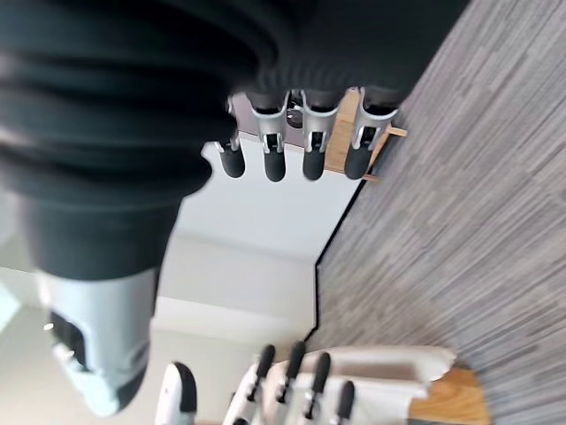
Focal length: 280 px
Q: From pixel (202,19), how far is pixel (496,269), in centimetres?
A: 94.8 cm
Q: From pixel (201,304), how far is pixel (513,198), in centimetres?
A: 174.2 cm
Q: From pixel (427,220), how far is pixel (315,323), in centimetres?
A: 123.5 cm
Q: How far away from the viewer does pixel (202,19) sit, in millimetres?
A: 54 mm
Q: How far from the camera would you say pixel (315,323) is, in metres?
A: 1.991 m
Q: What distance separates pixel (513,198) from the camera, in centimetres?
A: 74.4 cm
